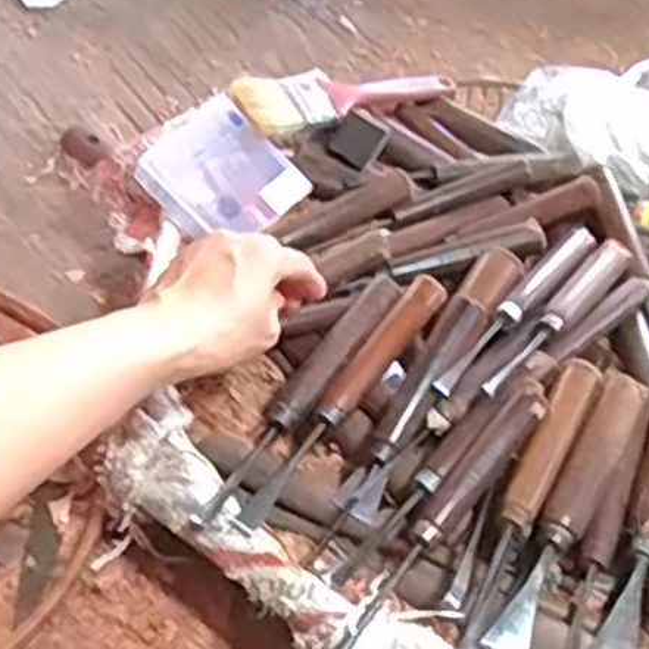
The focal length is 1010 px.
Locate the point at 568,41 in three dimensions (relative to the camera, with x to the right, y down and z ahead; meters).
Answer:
(0.222, -0.257, 0.920)

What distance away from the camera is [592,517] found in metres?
0.518

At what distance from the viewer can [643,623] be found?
499 millimetres

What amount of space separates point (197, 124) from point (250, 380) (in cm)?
18.6

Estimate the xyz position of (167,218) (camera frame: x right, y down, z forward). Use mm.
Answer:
(-103, -69, 653)

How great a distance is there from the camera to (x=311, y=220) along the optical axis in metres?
0.655

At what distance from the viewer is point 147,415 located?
549 millimetres

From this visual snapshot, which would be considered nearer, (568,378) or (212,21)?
(568,378)

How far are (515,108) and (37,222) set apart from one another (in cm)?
36.8

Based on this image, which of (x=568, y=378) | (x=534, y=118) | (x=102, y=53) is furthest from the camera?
(x=102, y=53)

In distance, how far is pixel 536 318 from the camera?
59.1 cm

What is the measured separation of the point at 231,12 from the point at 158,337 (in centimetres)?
56.6

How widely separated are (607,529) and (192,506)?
0.209 meters

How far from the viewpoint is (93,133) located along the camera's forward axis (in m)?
0.782

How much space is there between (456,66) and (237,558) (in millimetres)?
551

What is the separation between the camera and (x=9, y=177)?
0.765m

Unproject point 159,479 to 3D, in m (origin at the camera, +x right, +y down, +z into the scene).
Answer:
(-0.086, 0.081, 0.528)

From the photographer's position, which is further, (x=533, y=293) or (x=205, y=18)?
(x=205, y=18)

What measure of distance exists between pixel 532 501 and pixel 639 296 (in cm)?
18.9

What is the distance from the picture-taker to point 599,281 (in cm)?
62.5

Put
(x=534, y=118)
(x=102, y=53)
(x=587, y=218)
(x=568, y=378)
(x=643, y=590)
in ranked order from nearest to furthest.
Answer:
1. (x=643, y=590)
2. (x=568, y=378)
3. (x=587, y=218)
4. (x=534, y=118)
5. (x=102, y=53)

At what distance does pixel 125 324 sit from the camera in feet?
1.467

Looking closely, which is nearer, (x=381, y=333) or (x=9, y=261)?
(x=381, y=333)
